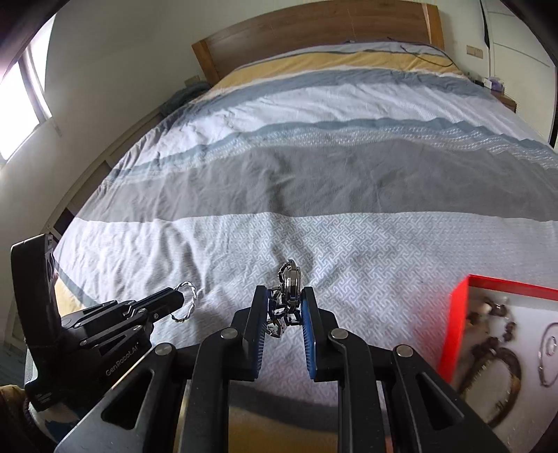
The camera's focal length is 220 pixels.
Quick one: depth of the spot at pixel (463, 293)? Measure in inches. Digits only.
4.2
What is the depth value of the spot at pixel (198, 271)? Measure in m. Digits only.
0.231
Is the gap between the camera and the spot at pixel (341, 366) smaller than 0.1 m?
yes
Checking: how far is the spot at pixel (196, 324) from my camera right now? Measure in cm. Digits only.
18.9
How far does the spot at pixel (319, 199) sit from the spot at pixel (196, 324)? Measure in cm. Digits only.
19.2
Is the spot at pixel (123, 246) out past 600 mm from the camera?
no
